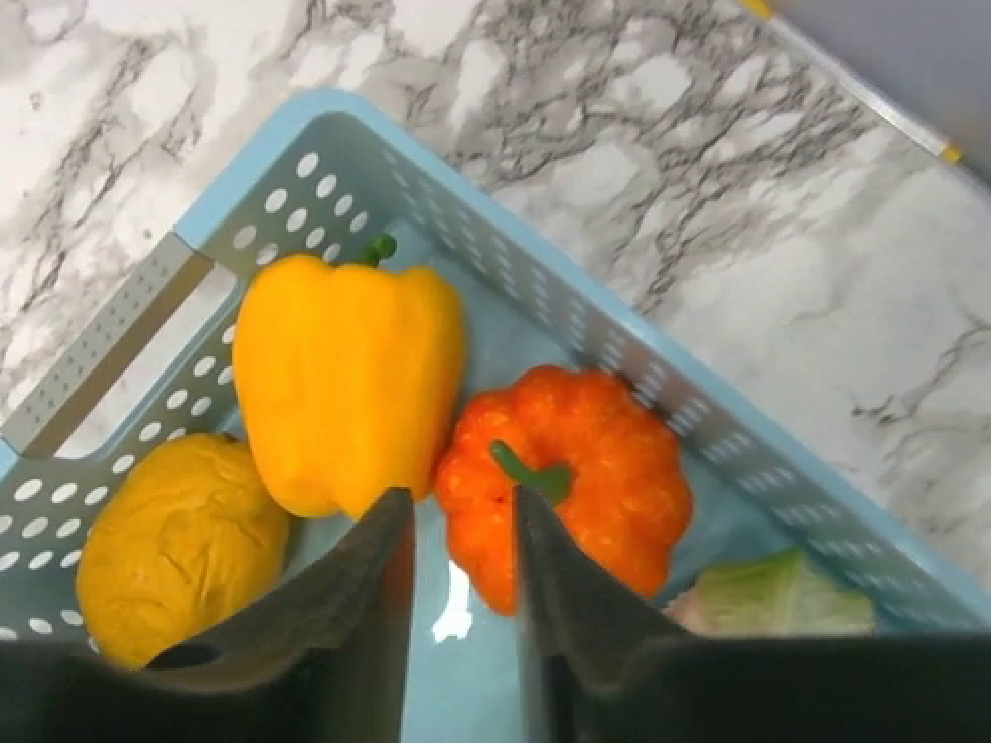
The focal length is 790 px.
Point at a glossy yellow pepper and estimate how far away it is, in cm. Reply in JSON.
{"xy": [349, 349], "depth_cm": 23.3}
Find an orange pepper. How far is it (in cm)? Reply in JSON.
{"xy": [567, 433], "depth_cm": 23.7}
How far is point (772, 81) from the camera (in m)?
0.30
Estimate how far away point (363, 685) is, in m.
0.10
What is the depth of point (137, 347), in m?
0.24
